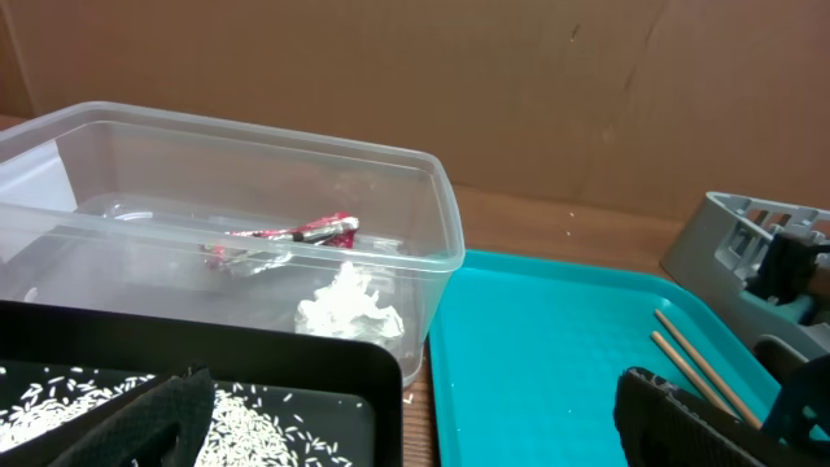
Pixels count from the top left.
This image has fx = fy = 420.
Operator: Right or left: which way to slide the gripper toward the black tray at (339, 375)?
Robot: left
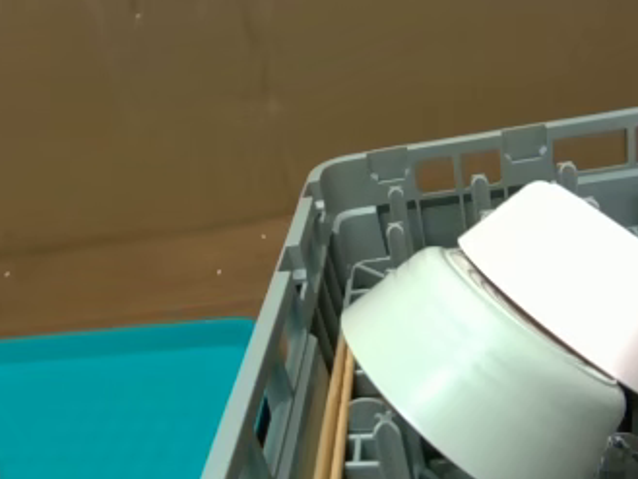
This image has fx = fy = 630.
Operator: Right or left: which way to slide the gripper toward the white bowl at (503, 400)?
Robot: right
